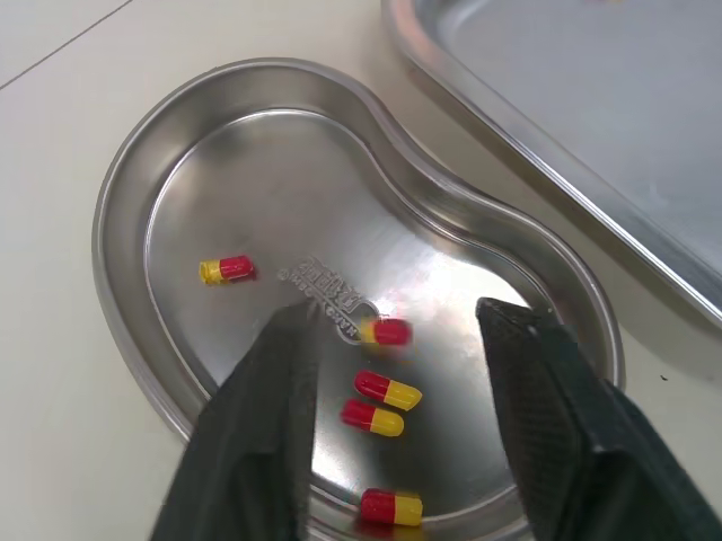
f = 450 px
> How far is the spot at pixel (152, 147) beyond the spot at pixel (582, 333) as seen from the camera? (Unit: centimeters) A rough figure will do. Say it as you would aloud.
Three centimetres
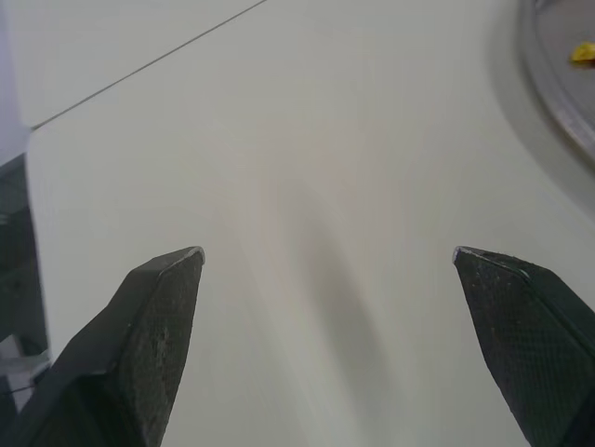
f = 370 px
> How far is the spot at pixel (325, 423) beyond the spot at pixel (158, 341) as seen from the camera? (Unit: centimeters) A rough figure will do. Say it as you would aloud.
Ten centimetres
